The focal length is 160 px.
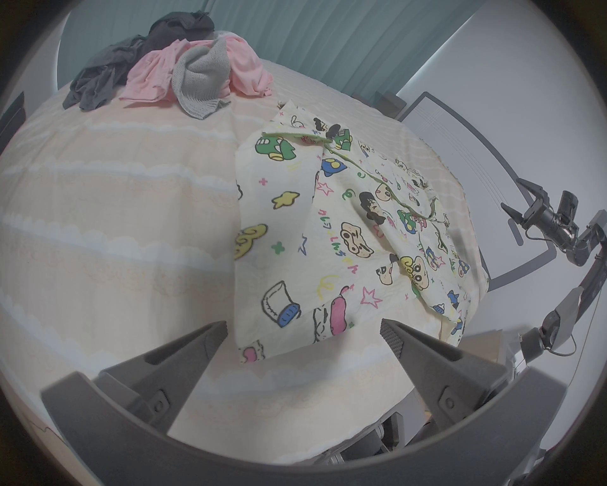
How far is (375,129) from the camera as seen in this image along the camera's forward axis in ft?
2.024

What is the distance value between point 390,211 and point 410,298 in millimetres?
141

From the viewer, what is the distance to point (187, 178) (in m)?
0.123

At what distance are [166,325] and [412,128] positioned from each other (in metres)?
1.668

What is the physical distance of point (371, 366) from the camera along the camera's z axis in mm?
120

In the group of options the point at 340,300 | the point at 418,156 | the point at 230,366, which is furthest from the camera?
the point at 418,156

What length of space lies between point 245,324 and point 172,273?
0.059 metres

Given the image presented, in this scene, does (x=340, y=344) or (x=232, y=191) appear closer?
(x=340, y=344)

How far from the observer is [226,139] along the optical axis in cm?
16.6

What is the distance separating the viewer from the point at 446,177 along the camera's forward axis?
1.866 ft

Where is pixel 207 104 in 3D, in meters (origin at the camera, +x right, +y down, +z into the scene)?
(-0.147, -0.213, 0.183)

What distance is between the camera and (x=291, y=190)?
0.151m

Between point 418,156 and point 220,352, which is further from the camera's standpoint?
point 418,156

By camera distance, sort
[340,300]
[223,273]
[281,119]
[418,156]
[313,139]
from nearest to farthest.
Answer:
[223,273] < [340,300] < [313,139] < [281,119] < [418,156]

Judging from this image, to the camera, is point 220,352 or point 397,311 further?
point 397,311

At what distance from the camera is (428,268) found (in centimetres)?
19.0

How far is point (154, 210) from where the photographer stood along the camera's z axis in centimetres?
9.9

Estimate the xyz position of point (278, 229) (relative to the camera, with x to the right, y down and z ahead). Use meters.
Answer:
(-0.020, -0.011, 0.133)

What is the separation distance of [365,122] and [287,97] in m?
0.435

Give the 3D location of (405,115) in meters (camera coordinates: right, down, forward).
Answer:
(0.892, -1.104, 1.048)

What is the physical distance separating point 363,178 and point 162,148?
281mm

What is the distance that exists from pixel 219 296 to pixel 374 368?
0.147m

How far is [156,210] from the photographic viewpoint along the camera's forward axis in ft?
0.326
